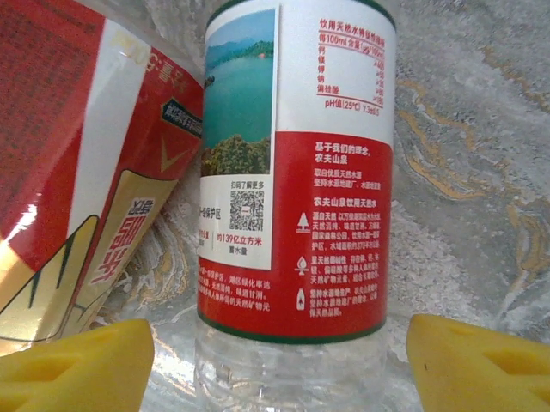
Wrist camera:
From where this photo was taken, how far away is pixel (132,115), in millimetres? 96 mm
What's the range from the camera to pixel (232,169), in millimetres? 88 mm
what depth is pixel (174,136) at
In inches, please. 4.5 in
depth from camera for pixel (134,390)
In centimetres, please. 8.4 cm
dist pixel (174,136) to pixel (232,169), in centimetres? 3.8 cm
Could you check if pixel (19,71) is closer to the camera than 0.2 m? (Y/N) Y
